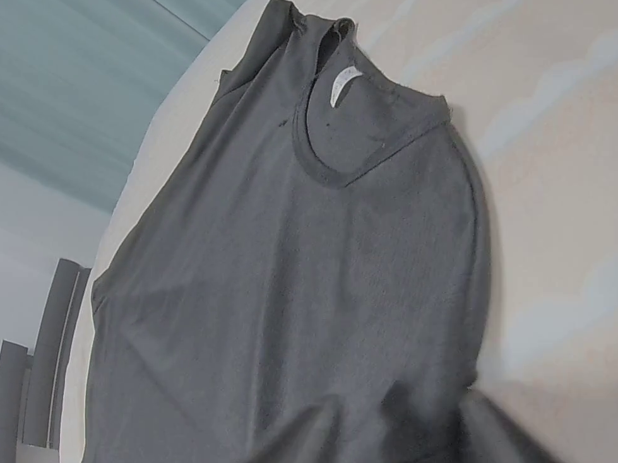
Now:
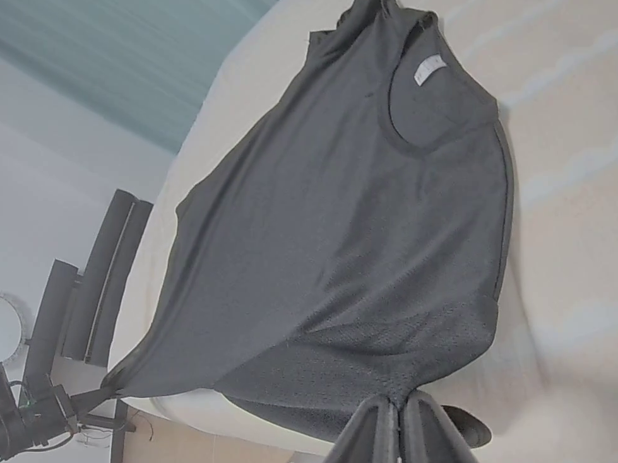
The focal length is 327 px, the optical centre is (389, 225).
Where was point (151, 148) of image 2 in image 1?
[91, 211]
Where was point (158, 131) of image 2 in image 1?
[97, 192]
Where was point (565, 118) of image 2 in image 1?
[572, 181]
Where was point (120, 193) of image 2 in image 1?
[64, 263]
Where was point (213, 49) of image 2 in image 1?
[147, 102]
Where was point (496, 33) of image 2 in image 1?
[436, 50]
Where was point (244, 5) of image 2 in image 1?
[174, 54]
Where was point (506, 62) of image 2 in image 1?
[456, 92]
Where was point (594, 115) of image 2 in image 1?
out of view
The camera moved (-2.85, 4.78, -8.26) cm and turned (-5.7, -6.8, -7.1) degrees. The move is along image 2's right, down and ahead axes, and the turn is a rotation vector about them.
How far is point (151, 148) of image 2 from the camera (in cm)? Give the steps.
Same point in image 1: (91, 211)
Lens distortion: too large to triangulate
Depth by eye ≈ 225.3 cm
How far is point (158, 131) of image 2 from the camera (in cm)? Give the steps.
Same point in image 1: (97, 192)
Lens distortion: too large to triangulate
Depth by eye ≈ 217.8 cm
